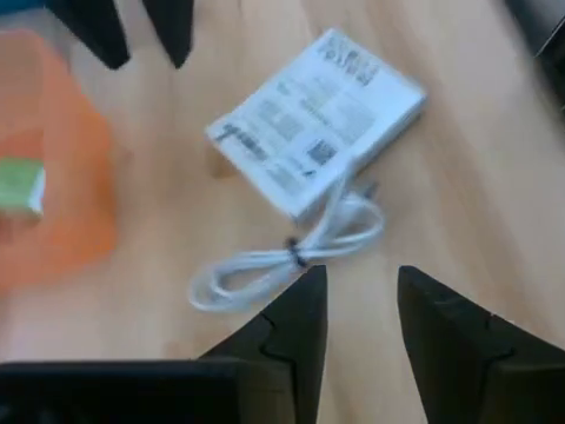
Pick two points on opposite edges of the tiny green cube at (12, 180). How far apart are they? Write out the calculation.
Physical size ≈ 3.5 cm
Edge pixels: (11, 214), (14, 158)
Size in the image = sqrt((14 - 11)^2 + (214 - 158)^2) = 56 px
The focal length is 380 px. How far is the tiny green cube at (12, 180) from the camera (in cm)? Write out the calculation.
Distance from the camera = focal length * physical size / size in the image = 380 * 3.5 / 56 = 23.8 cm
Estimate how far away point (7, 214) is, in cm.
23.9
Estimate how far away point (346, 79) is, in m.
0.255
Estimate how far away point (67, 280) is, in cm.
24.1
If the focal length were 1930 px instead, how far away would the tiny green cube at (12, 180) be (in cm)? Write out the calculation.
Distance from the camera = focal length * physical size / size in the image = 1930 * 3.5 / 56 = 120.6 cm
